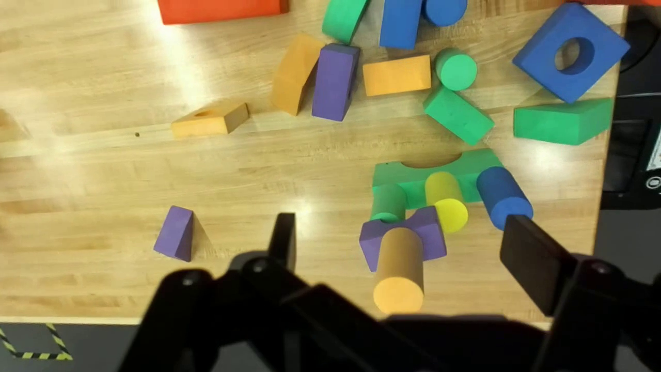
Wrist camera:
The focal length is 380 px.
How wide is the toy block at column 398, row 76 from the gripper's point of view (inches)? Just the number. 1.5
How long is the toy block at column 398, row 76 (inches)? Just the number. 3.0
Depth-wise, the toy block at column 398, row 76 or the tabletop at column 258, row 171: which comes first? toy block
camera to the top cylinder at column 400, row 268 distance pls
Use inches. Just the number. 11.3
